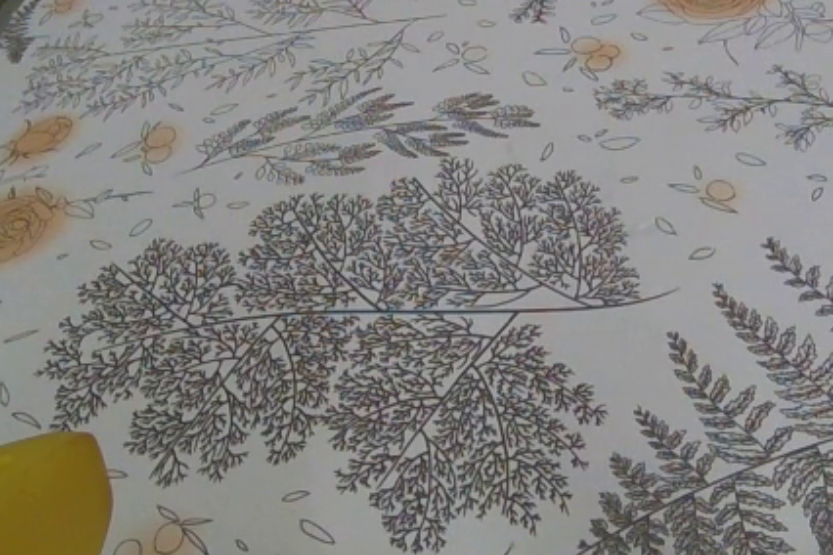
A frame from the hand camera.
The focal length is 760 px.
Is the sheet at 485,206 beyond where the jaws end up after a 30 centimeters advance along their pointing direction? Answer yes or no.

no

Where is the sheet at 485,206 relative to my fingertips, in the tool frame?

0.3 centimeters right; 2.7 centimeters down; 12.0 centimeters forward

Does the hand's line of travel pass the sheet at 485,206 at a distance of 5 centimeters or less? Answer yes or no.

yes

